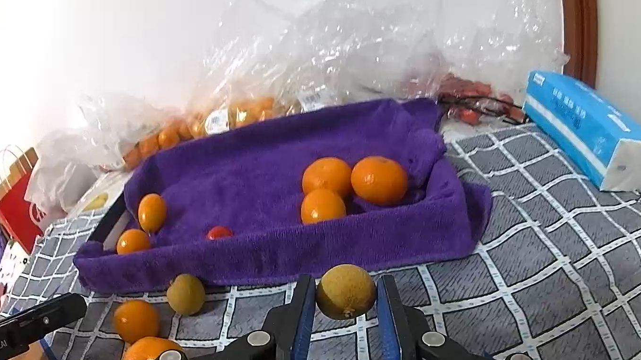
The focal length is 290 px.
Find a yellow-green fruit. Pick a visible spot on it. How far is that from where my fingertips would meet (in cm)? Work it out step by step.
Where the fingertips would meet: pixel (348, 290), depth ≈ 12.9 cm
Yellow-green fruit: pixel (346, 293), depth ≈ 11.0 cm
Ahead = object depth - fingertip depth = 11.0 - 12.9 = -1.9 cm
Right of the fingertips ≈ -0.1 cm
Down from the fingertips ≈ -0.4 cm
Distance = sqrt(ahead^2 + right^2 + down^2) = sqrt((-1.9)^2 + (-0.1)^2 + (-0.4)^2) = 1.9 cm
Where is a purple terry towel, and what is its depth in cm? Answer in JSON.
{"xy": [239, 180], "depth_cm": 29.1}
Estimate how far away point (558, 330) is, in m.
0.113
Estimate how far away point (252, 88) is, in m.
0.402
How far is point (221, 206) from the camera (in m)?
0.258
